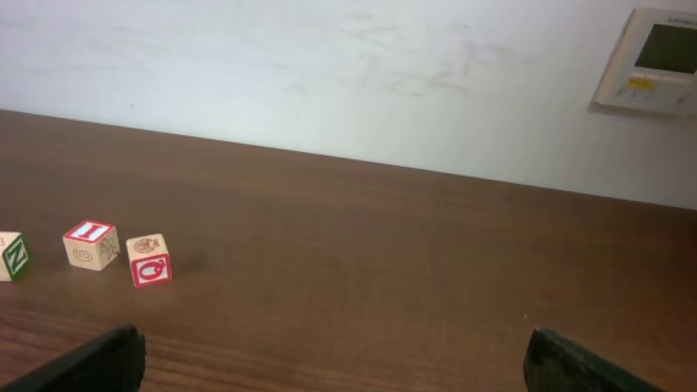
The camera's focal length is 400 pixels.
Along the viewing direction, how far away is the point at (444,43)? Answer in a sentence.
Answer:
The distance from the camera to the point at (444,43) is 55.1 cm.
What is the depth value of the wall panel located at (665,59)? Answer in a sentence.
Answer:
Relative to the camera, the wall panel located at (665,59) sits at a depth of 53.8 cm.
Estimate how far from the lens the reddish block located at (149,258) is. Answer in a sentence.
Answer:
The reddish block located at (149,258) is at a depth of 31.9 cm.
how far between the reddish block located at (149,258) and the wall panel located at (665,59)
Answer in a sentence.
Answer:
The 3D distance between the reddish block located at (149,258) and the wall panel located at (665,59) comes to 66.6 cm.
